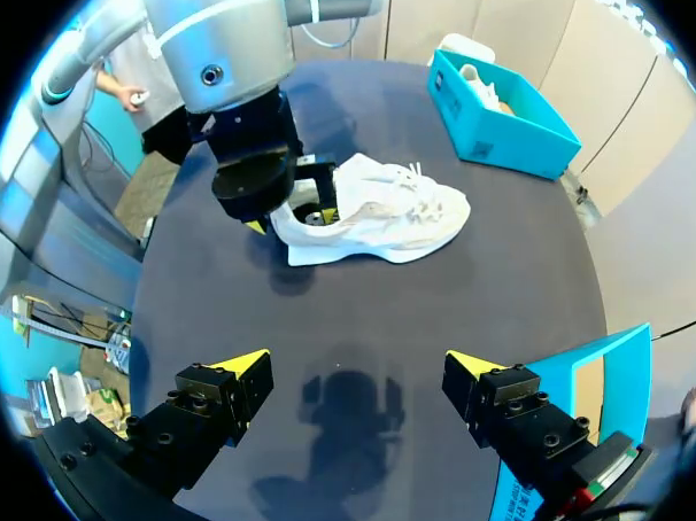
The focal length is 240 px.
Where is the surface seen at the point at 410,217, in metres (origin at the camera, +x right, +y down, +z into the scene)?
(0.076, -0.053, 0.287)

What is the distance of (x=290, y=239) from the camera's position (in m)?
0.30

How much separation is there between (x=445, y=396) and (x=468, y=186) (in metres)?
0.37

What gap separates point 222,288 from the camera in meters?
0.34

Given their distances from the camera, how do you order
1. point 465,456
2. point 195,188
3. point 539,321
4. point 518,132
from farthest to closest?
point 195,188 > point 518,132 > point 539,321 > point 465,456

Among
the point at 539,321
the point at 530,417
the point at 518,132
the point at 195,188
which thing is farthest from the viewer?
the point at 195,188

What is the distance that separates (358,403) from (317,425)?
0.06 metres

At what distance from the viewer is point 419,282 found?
33.5 cm

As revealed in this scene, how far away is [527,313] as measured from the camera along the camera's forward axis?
1.012 ft

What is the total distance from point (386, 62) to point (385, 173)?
2.362ft

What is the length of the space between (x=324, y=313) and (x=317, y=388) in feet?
0.34

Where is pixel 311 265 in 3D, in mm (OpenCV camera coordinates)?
(-53, 7, 349)

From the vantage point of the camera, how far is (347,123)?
483 mm

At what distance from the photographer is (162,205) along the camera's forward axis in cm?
41.2

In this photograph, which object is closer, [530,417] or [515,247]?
[530,417]

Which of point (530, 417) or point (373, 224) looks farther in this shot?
point (373, 224)

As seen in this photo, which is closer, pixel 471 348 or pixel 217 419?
pixel 217 419

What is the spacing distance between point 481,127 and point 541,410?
0.46m

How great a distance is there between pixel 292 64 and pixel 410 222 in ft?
0.73

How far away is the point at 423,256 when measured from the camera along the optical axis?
35.1 centimetres

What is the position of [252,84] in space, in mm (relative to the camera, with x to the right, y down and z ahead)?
(-66, -118, 121)

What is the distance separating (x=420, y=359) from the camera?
0.29 m

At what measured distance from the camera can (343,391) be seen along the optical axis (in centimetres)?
28.0
